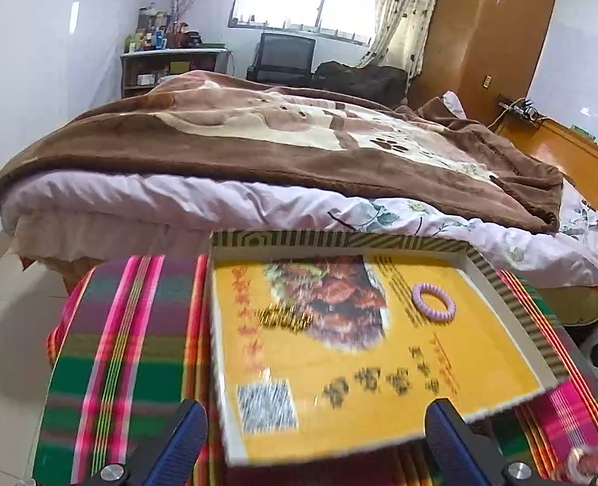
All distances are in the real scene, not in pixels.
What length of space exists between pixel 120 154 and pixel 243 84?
4.364 feet

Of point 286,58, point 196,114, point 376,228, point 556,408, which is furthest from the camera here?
point 286,58

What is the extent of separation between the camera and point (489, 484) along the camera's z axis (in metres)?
0.05

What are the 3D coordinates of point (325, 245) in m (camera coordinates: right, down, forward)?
(0.029, 0.002, 0.367)

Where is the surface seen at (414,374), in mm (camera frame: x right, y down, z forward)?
(97, 108, 251)

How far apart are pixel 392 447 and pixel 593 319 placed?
1.09 metres

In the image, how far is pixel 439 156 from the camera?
1.23m

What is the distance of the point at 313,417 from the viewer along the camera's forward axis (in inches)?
8.22

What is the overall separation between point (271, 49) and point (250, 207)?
227.2 centimetres

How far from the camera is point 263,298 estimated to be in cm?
30.2

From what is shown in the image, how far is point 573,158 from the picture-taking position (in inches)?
51.21

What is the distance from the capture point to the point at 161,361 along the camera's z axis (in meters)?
0.23

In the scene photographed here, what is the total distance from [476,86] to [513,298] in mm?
2051

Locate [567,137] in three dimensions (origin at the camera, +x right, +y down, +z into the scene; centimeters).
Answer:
(144.4, -68.8, 134.9)

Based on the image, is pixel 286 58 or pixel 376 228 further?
pixel 286 58

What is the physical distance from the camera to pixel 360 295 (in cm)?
32.5

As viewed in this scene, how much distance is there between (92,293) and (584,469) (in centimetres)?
47.9

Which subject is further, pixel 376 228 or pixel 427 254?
pixel 376 228

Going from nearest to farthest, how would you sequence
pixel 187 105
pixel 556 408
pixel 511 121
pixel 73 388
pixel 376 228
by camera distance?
pixel 73 388
pixel 556 408
pixel 376 228
pixel 187 105
pixel 511 121

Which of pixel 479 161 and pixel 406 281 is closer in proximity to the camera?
pixel 406 281

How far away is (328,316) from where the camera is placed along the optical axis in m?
0.29

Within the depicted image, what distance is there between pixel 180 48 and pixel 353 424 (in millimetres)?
2757

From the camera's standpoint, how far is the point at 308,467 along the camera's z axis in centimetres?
17.9
